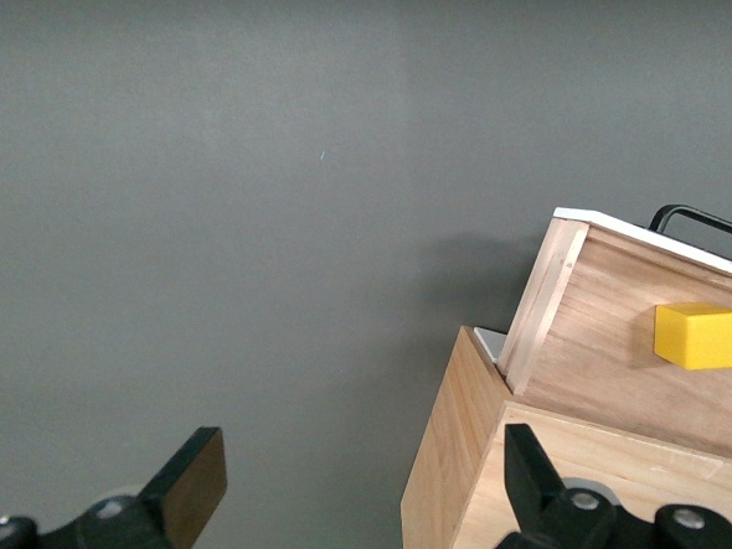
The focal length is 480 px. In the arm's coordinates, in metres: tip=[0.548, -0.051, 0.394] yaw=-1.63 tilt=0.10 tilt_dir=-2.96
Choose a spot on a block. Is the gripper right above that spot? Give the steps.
Block: pixel (697, 336)
Spot straight below the gripper: (380, 266)
Error right in the image ≈ 0.272 m
Error up in the image ≈ -0.040 m
Image right, in the arm's axes = (cos(yaw), sin(yaw)) = (cos(-1.63), sin(-1.63)) = (-0.059, -0.998)
Image up, in the arm's axes = (-sin(yaw), cos(yaw)) = (0.998, -0.059)
Move = error right × image right + error up × image up = 0.272 × (-0.059, -0.998) + (-0.040) × (0.998, -0.059) = (-0.056, -0.269) m
Target = tip + move = (0.548, -0.051) + (-0.056, -0.269) = (0.492, -0.320) m
Length of the move = √((-0.056)² + (-0.269)²) = 0.275 m
Lined up (within 0.02 m)? 0.275 ≥ 0.02, so no
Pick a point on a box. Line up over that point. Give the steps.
Box: pixel (468, 467)
Spot straight below the gripper: (380, 266)
Error right in the image ≈ 0.073 m
Error up in the image ≈ -0.149 m
Image right, in the arm's axes = (cos(yaw), sin(yaw)) = (cos(-1.63), sin(-1.63)) = (-0.059, -0.998)
Image up, in the arm's axes = (-sin(yaw), cos(yaw)) = (0.998, -0.059)
Move = error right × image right + error up × image up = 0.073 × (-0.059, -0.998) + (-0.149) × (0.998, -0.059) = (-0.153, -0.064) m
Target = tip + move = (0.548, -0.051) + (-0.153, -0.064) = (0.395, -0.115) m
Length of the move = √((-0.153)² + (-0.064)²) = 0.166 m
Lined up before moving (within 0.02 m)? 0.166 ≥ 0.02, so no
